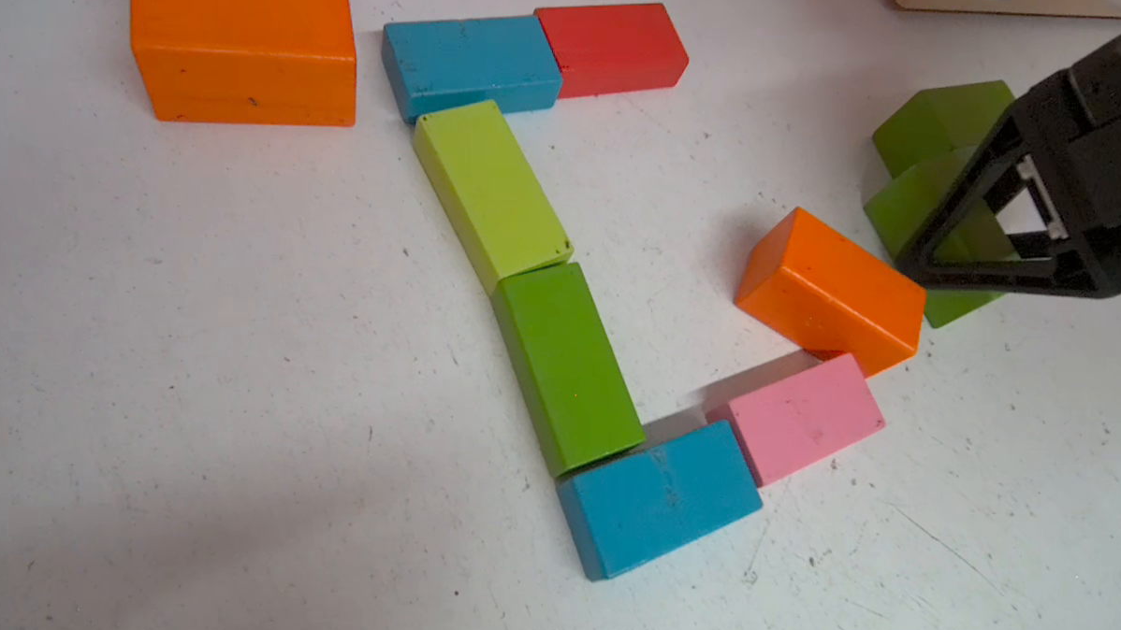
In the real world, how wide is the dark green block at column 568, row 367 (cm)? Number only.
3.1
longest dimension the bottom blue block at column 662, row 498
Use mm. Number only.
61
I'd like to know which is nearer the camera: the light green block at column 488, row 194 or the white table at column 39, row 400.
white table
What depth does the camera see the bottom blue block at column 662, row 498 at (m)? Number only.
0.189
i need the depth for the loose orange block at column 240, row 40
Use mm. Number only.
180
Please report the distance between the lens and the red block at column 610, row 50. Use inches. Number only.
9.6
